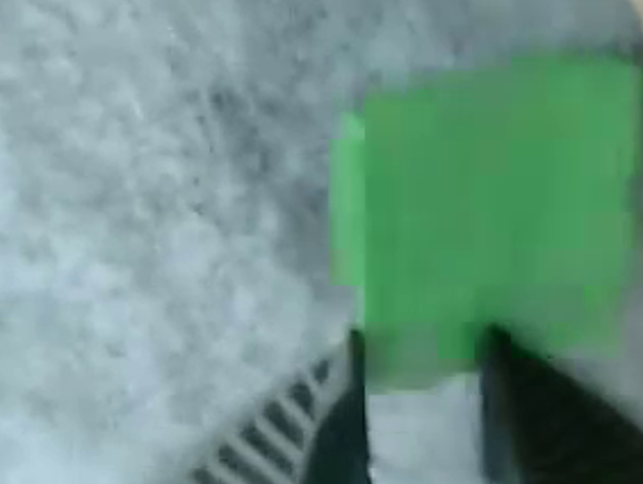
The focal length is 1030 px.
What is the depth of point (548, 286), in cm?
11.8
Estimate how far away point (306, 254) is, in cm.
12.5
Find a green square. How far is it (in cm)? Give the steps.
Location: (482, 183)
Edge pixels: (334, 251), (633, 185)
Size in the image = sqrt((633 - 334)^2 + (251 - 185)^2) = 306 px
Actual size ≈ 3.4 cm
Depth = focal length * actual size / size in the image = 1030 * 3.4 / 306 = 11.4 cm
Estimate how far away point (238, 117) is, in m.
0.118
